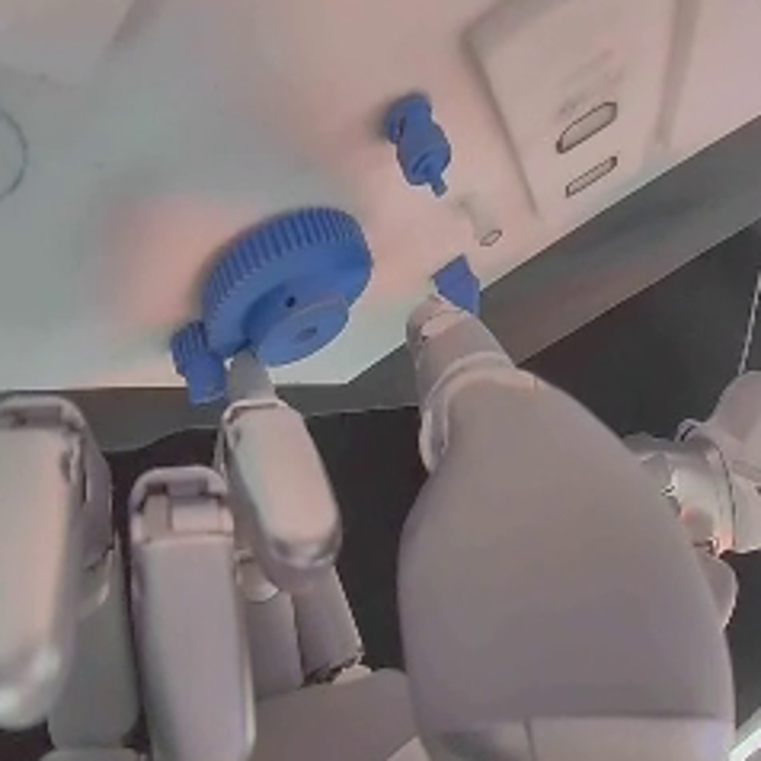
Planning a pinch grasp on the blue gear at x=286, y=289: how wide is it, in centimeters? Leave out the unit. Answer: 5.6
